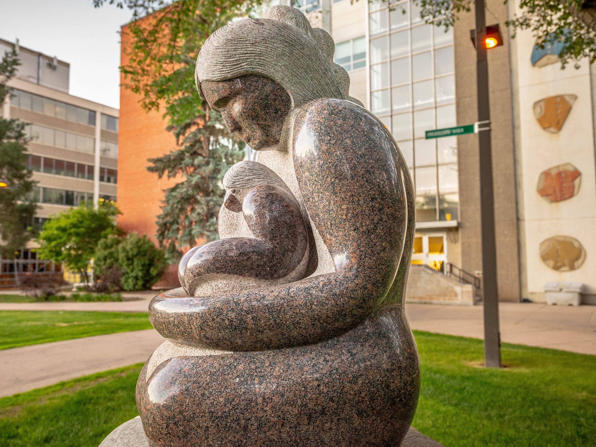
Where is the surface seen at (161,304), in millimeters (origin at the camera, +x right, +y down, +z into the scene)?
(-612, 362, 1978)

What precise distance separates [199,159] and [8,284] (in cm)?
2095

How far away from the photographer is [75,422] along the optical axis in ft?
14.4

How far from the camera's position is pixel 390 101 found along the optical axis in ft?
74.1

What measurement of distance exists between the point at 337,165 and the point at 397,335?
0.80m

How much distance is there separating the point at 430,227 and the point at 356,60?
948 cm

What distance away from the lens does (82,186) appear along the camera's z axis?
41.6 m

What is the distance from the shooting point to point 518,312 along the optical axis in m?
15.2

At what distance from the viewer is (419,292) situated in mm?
18632

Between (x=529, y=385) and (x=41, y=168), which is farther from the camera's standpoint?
(x=41, y=168)

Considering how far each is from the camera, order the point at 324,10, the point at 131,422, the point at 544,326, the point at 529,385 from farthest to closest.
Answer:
1. the point at 324,10
2. the point at 544,326
3. the point at 529,385
4. the point at 131,422

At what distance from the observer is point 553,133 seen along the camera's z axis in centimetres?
1862

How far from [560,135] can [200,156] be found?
49.5 feet

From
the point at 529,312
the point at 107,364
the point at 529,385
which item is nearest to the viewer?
the point at 529,385

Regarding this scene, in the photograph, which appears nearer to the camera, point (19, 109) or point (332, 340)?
point (332, 340)

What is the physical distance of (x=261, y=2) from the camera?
35.4 feet

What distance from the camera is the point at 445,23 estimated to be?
915 centimetres

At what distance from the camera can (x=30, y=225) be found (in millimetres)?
28398

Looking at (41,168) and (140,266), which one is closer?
(140,266)

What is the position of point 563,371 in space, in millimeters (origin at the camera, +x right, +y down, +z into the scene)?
(3708, 2078, 6688)

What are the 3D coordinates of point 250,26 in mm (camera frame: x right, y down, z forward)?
(-226, -923, 2102)

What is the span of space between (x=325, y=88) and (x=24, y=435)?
4128mm

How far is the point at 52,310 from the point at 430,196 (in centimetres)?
1655
